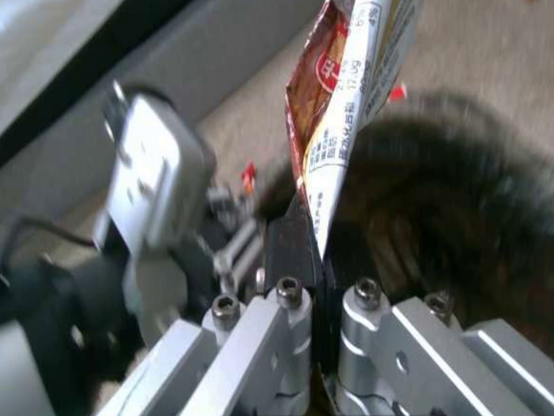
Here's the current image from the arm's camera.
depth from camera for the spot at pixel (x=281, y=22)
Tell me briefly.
0.781 m from the camera.
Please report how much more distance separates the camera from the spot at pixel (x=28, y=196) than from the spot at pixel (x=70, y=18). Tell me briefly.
Approximately 0.203 m.
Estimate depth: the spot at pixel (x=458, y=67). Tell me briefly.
0.641 m, roughly.
